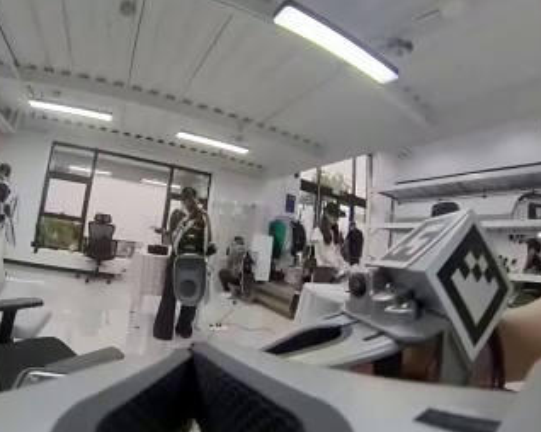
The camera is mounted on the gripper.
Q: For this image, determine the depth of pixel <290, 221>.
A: Around 5.32 metres
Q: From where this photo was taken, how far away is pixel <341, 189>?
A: Around 6.38 metres
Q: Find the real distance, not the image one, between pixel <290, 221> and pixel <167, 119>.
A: Around 3.07 metres
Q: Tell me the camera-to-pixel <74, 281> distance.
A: Around 2.83 metres
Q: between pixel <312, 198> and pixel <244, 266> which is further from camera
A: Pixel <312, 198>
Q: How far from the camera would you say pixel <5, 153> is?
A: Around 2.56 metres
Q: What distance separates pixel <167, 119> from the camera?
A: Around 3.41 metres
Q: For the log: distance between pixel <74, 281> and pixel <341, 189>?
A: Around 5.88 metres
